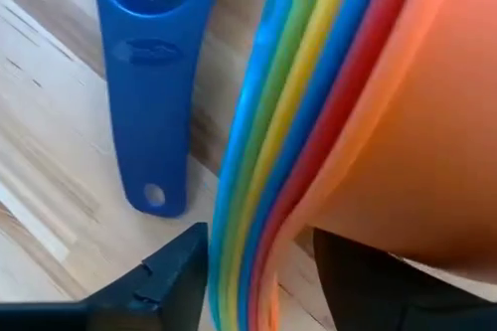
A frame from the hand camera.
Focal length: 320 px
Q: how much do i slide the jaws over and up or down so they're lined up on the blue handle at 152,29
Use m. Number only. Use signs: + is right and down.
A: -0.033, -0.064
